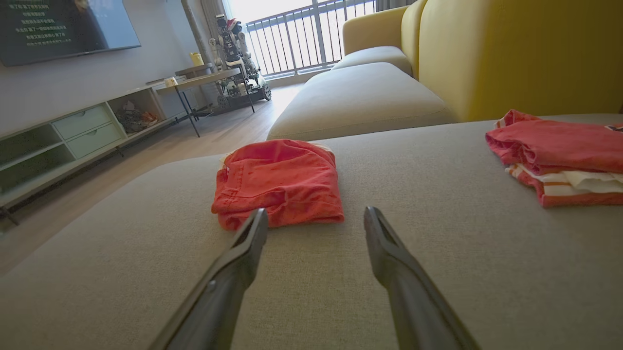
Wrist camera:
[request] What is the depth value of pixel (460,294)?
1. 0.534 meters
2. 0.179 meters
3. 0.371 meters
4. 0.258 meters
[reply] 2.
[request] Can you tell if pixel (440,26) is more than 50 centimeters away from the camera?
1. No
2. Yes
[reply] 2.
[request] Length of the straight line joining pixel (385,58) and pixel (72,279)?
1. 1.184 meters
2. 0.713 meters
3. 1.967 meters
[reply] 3.
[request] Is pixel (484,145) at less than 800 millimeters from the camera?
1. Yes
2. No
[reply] 1.
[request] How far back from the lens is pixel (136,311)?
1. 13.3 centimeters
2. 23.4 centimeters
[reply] 2.
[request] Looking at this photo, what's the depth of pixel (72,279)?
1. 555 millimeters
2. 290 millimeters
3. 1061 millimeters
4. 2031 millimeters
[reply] 2.
